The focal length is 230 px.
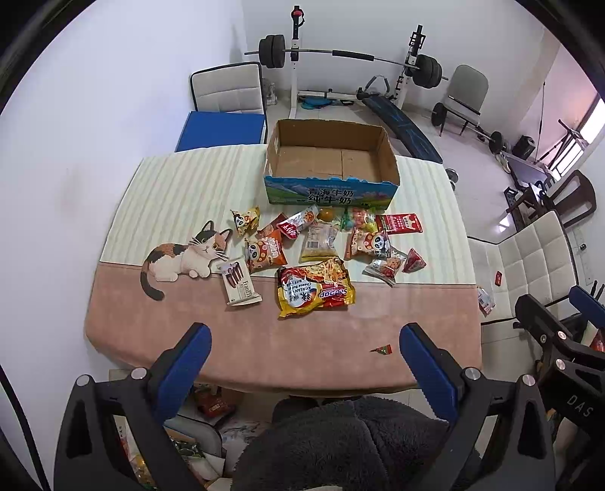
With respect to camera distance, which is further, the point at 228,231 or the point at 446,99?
the point at 446,99

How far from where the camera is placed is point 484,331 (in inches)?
42.89

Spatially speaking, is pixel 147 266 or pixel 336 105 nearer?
pixel 147 266

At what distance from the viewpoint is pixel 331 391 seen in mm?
445

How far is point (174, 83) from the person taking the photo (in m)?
0.779

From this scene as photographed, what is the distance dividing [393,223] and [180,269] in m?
0.600

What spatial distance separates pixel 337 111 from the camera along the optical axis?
6.572 feet

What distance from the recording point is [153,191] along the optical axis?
0.665 meters

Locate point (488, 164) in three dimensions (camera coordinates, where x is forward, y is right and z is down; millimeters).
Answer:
(1813, 1997, -981)

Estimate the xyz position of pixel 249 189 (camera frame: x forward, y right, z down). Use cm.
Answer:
(65.7, -17.2, -19.3)

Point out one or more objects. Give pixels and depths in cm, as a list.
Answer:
- empty cardboard box (331,166): 69.0 cm
- red flat packet (398,223): 61.1 cm
- table (246,340): 48.4 cm
- small red wrapper (382,350): 47.9 cm
- yellow noodle pack (315,292): 50.1 cm
- white Franzzi pack (238,283): 51.6 cm

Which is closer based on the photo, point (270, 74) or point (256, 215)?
point (256, 215)

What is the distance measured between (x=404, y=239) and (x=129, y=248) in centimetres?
83.7

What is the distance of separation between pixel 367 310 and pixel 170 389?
0.492 meters

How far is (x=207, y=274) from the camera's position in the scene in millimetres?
550

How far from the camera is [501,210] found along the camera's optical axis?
1.592 metres

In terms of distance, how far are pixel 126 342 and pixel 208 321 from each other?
28.0cm

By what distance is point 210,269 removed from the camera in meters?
0.557
